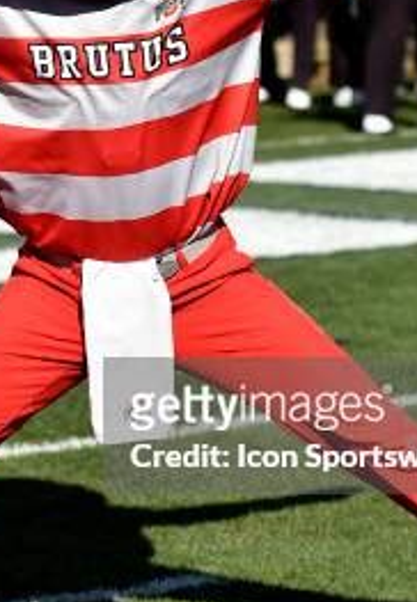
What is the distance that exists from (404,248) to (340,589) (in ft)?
17.7

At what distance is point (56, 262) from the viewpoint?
5847mm

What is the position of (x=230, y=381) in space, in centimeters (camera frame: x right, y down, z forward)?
(5, 17, 592)

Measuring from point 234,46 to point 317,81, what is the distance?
15.0 m

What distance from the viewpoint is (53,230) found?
5.77m

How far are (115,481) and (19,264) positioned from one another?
1.95 metres

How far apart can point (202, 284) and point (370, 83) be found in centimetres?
1097

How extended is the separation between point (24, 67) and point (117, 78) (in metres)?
0.19

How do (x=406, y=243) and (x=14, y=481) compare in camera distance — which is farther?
(x=406, y=243)

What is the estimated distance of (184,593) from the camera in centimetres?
652

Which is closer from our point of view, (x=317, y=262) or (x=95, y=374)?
(x=95, y=374)

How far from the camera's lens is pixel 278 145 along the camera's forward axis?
16.3 metres

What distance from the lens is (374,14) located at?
16.7 m

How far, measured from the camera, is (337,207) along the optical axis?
13.2 meters

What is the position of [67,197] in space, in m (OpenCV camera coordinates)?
(-0.28, -0.21, 5.72)

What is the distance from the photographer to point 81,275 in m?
5.81

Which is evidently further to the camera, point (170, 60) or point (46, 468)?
point (46, 468)

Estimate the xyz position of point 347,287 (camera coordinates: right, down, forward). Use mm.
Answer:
(522, -52, 10727)

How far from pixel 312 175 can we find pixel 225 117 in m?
8.91

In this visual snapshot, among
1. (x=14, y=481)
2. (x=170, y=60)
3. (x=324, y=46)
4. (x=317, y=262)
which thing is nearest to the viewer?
(x=170, y=60)

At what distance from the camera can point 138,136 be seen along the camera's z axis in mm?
5655

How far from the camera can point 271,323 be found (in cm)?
587

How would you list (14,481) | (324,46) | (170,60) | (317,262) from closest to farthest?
(170,60) → (14,481) → (317,262) → (324,46)
